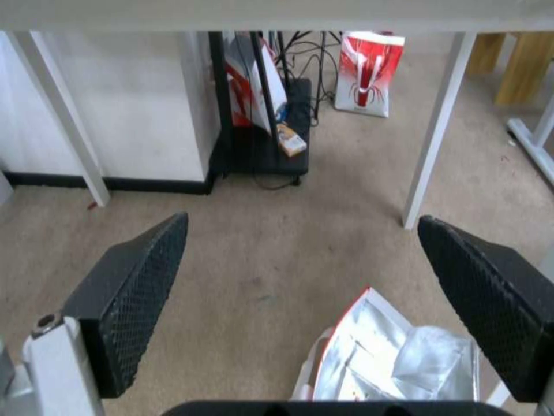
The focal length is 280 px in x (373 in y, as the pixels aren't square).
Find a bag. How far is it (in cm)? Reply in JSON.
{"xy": [370, 55], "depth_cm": 138.2}
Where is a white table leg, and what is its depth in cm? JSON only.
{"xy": [445, 110], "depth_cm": 78.4}
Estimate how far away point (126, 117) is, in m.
1.03
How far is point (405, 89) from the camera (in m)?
1.73
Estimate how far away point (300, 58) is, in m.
1.94
